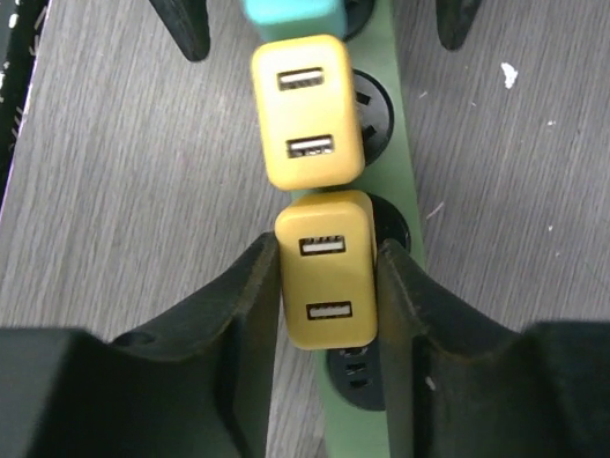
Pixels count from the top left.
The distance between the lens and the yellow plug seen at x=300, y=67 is 13.0 cm.
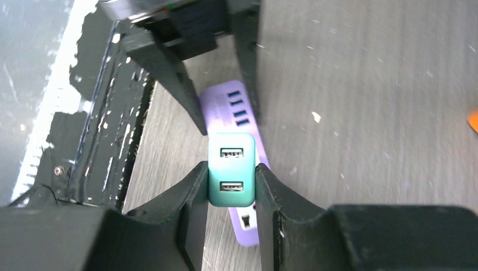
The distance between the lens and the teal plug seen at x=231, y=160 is 13.1 cm.
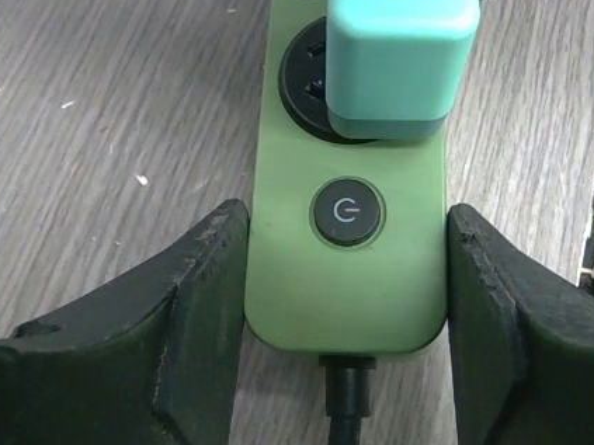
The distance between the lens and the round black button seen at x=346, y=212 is 13.5 cm.
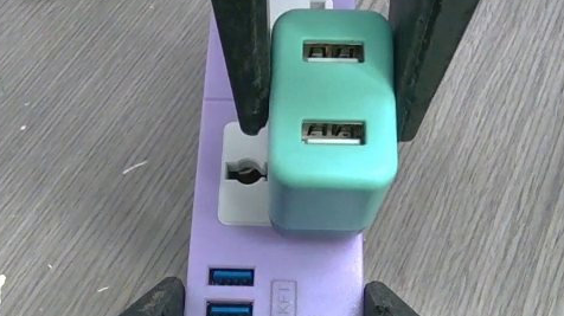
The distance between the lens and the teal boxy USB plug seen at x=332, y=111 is 10.1 cm.
